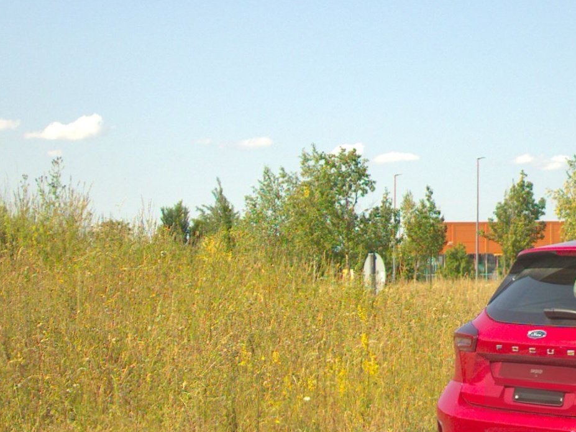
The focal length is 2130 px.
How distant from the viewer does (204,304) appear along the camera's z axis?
676 inches

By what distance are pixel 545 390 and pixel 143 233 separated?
1486cm

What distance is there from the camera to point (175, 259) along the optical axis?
2041 centimetres

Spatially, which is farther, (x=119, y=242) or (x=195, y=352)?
(x=119, y=242)

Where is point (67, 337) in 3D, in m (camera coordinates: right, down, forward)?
(-1.54, 0.84, 14.98)

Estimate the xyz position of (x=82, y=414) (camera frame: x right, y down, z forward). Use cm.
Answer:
(-133, 128, 1388)

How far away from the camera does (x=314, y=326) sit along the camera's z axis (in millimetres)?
17099

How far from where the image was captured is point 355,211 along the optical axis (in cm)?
7611

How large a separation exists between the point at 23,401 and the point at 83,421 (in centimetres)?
79

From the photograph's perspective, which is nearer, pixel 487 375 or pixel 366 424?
pixel 487 375

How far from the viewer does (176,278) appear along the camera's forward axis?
19.5 m

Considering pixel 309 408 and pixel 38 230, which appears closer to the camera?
pixel 309 408

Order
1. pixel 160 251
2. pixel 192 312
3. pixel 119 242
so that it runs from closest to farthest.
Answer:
1. pixel 192 312
2. pixel 119 242
3. pixel 160 251

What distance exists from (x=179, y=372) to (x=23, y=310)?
1.84 meters

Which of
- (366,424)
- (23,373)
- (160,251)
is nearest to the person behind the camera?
(366,424)

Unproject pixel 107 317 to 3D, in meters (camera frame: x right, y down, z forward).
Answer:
(-1.40, 0.78, 16.52)

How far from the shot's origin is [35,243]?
20082 mm

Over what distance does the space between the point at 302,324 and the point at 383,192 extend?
189ft

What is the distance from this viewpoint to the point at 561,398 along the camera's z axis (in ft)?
28.4

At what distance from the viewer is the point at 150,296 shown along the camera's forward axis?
55.7 feet

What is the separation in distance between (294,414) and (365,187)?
6229 cm

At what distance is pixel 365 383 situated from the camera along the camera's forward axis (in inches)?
568

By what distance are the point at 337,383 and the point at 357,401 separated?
15.5 inches
